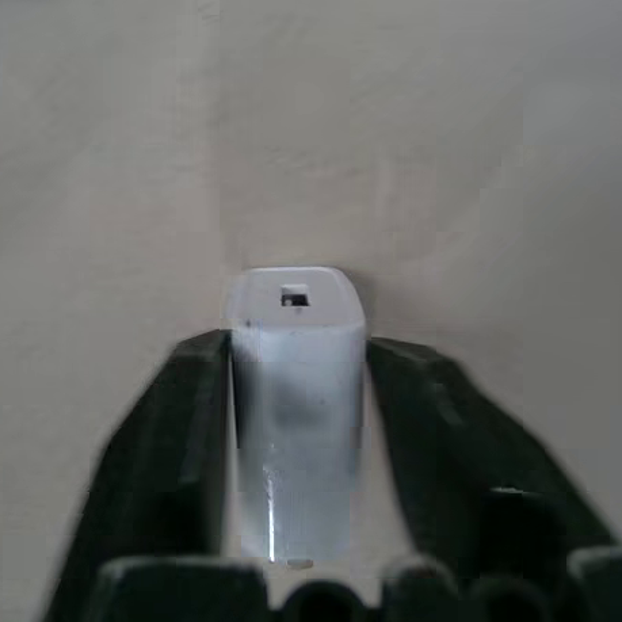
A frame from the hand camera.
Along its longest axis, the white charger measures 5.4 cm.
In reality, the white charger is 2.2 cm wide.
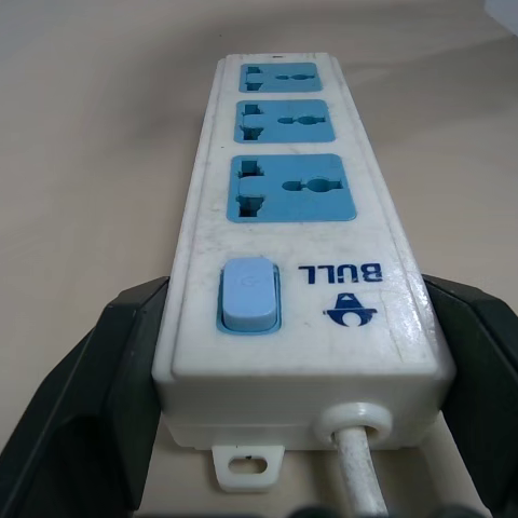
In reality, the blue switch is 1.2 cm wide.
